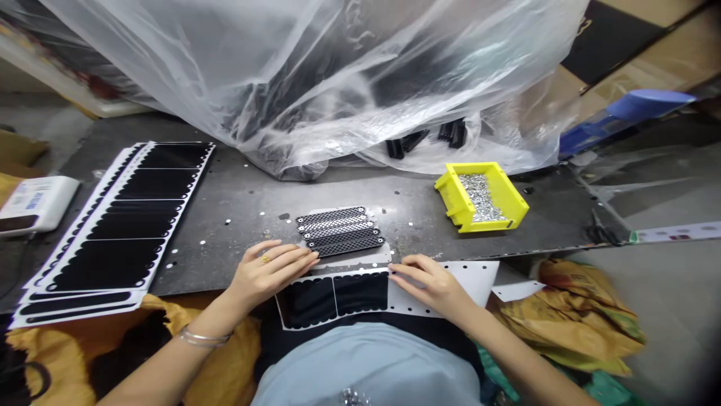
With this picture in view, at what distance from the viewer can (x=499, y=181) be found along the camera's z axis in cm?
36.6

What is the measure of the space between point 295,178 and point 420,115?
0.976ft

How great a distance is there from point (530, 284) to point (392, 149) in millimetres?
675

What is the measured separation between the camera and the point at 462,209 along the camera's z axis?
33.9 centimetres

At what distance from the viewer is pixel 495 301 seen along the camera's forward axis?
0.632 metres

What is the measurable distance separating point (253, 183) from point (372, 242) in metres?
0.314

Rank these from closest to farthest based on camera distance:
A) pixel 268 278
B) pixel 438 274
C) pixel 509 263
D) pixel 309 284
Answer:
pixel 268 278 < pixel 438 274 < pixel 309 284 < pixel 509 263

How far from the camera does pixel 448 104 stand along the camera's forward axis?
12.31 inches

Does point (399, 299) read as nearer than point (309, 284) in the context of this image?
Yes

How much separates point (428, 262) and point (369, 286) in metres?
0.273

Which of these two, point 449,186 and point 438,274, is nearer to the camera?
point 438,274

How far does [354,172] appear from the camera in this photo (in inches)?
17.37

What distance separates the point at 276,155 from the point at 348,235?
26.0 cm

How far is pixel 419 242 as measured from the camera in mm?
357

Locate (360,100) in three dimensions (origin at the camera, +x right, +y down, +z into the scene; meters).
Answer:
(0.014, -0.285, 0.373)

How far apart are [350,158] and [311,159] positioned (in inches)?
4.72

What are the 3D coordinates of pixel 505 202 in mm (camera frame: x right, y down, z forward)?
(305, -5, 360)

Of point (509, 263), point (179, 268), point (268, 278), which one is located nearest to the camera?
point (268, 278)

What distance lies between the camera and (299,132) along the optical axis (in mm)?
345

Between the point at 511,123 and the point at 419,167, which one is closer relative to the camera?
the point at 419,167

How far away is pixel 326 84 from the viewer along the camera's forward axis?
31.2cm

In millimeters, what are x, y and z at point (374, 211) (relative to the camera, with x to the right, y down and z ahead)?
(45, 20, 389)

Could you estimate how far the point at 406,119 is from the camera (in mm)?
333
